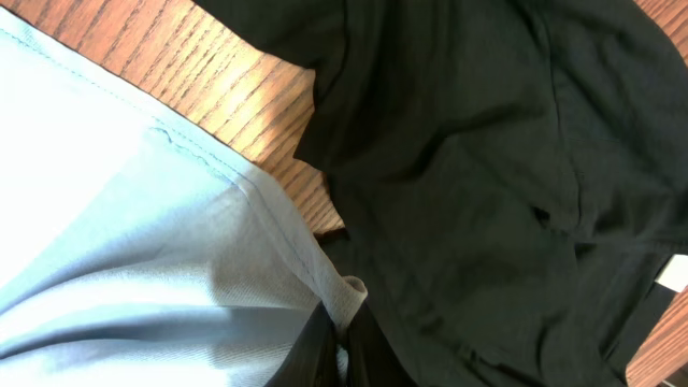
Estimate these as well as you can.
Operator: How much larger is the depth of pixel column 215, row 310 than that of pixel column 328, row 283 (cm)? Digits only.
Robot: 9.5
